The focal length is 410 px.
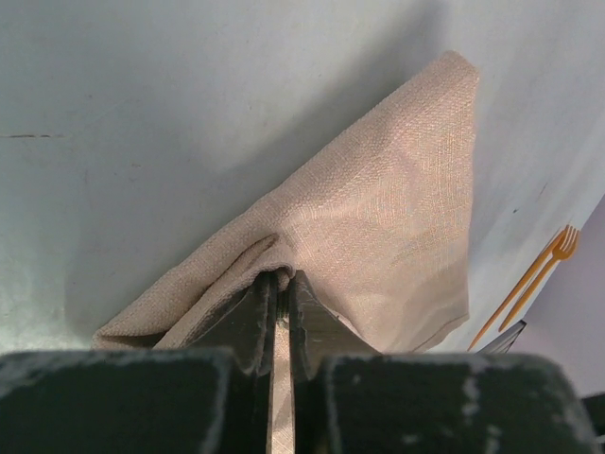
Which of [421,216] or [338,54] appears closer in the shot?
[338,54]

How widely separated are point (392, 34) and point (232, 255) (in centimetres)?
9.0

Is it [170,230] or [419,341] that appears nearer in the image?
[170,230]

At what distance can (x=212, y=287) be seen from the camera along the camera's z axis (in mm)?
128

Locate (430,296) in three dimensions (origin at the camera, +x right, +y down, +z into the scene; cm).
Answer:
(8.3, 4.5, 26.6)

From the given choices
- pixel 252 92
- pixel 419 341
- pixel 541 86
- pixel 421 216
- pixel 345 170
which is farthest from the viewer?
pixel 419 341

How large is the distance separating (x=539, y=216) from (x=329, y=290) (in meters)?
0.314

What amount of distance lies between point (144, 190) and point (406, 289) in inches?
6.96

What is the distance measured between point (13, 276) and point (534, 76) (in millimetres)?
255

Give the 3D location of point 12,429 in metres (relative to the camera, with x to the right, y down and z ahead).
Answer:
(-0.022, 0.015, 0.030)

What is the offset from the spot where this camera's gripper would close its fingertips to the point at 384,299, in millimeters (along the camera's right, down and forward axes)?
(52, 23, 82)

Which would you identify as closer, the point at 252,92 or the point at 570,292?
the point at 252,92

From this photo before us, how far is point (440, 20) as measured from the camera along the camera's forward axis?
0.147m

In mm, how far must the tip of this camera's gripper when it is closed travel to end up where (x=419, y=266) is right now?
105

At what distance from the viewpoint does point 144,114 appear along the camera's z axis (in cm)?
9.4

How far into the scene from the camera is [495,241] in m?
0.346

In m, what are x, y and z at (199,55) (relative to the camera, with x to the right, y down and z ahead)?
(-0.024, -0.041, 0.095)

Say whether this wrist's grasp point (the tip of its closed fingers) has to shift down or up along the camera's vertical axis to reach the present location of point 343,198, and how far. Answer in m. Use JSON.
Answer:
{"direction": "up", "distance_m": 0.028}

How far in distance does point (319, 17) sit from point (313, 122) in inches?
1.22

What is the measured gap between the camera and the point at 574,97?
289 millimetres

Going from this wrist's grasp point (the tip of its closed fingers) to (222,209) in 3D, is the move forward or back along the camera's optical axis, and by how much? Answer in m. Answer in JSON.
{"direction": "back", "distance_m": 0.024}

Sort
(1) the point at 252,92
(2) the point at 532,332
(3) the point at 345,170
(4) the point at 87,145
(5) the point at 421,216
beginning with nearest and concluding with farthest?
(4) the point at 87,145 < (1) the point at 252,92 < (3) the point at 345,170 < (5) the point at 421,216 < (2) the point at 532,332

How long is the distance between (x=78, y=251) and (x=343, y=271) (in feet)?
0.367

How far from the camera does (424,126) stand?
0.143 metres

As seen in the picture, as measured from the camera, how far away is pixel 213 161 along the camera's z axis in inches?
4.47

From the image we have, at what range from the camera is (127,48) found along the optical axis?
84mm

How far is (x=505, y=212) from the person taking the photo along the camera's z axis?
1.056 feet
